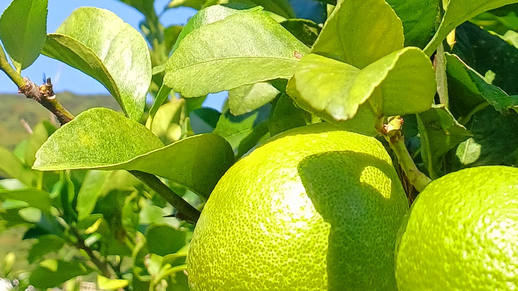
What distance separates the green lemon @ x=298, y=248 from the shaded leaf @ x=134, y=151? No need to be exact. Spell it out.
Six centimetres
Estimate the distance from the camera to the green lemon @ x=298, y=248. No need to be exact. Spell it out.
Twenty-nine centimetres
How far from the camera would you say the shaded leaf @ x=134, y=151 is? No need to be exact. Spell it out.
Thirty-two centimetres
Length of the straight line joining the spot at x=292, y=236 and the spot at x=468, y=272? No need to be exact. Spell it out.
Five centimetres
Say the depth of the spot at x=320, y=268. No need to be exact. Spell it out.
Twenty-nine centimetres
